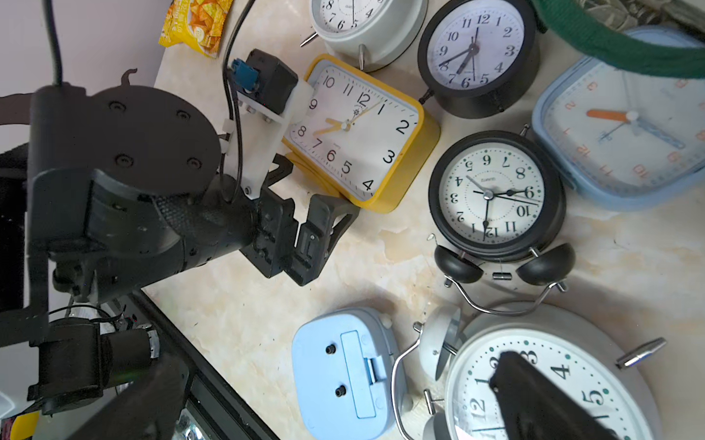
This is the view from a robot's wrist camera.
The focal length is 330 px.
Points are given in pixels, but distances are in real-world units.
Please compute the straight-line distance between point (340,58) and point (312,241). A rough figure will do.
0.20 meters.
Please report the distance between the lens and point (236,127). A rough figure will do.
0.22 meters.
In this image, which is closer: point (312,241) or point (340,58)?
Point (312,241).
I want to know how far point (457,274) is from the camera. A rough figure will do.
0.25 meters.
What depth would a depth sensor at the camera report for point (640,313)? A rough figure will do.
0.22 meters.
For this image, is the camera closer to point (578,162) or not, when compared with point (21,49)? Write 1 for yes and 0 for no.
1
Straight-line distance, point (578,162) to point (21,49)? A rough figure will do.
0.74 meters.
